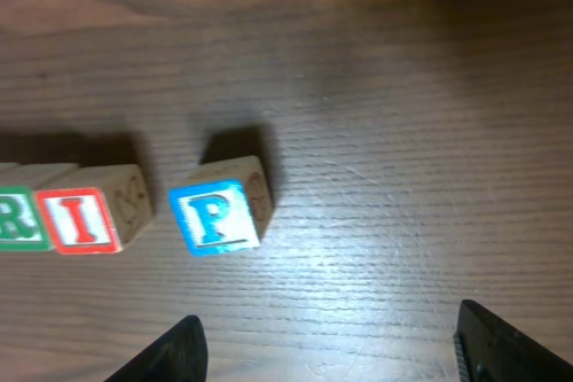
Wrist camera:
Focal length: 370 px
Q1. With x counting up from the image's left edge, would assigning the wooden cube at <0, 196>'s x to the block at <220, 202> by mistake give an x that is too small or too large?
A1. Too small.

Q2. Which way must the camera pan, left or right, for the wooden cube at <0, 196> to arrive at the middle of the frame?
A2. Left.

